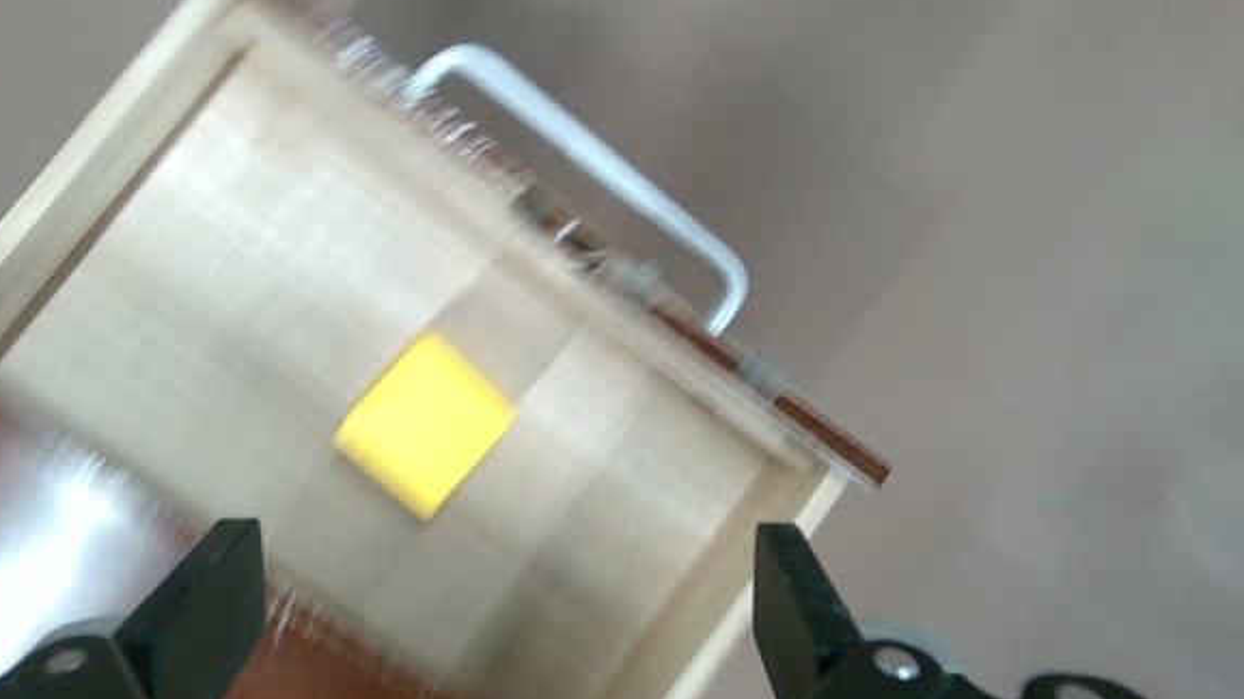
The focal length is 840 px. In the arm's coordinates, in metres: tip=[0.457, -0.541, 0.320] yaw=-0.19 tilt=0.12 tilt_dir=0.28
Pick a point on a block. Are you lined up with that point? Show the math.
Block: pixel (425, 421)
Where the gripper would land: (489, 397)
Offset right in the image ≈ -0.025 m
Offset up in the image ≈ -0.008 m
Image right, in the arm's axes = (cos(yaw), sin(yaw)) = (cos(-0.19), sin(-0.19)) = (0.982, -0.189)
Image up, in the arm's axes = (-sin(yaw), cos(yaw)) = (0.189, 0.982)
Move = offset right × image right + offset up × image up = -0.025 × (0.982, -0.189) + (-0.008) × (0.189, 0.982) = (-0.026, -0.003) m
Target = tip + move = (0.457, -0.541) + (-0.026, -0.003) = (0.431, -0.544) m
Length of the move = √((-0.026)² + (-0.003)²) = 0.026 m
Lined up (within 0.02 m)? 0.026 ≥ 0.02, so no
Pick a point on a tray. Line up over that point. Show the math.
Tray: pixel (186, 307)
Where the gripper would land: (489, 397)
Offset right in the image ≈ -0.117 m
Offset up in the image ≈ 0.038 m
Image right, in the arm's axes = (cos(yaw), sin(yaw)) = (cos(-0.19), sin(-0.19)) = (0.982, -0.189)
Image up, in the arm's axes = (-sin(yaw), cos(yaw)) = (0.189, 0.982)
Move = offset right × image right + offset up × image up = -0.117 × (0.982, -0.189) + 0.038 × (0.189, 0.982) = (-0.108, 0.059) m
Target = tip + move = (0.457, -0.541) + (-0.108, 0.059) = (0.349, -0.482) m
Length of the move = √((-0.108)² + 0.059²) = 0.123 m
Lined up to begin with (within 0.02 m)? 0.123 ≥ 0.02, so no
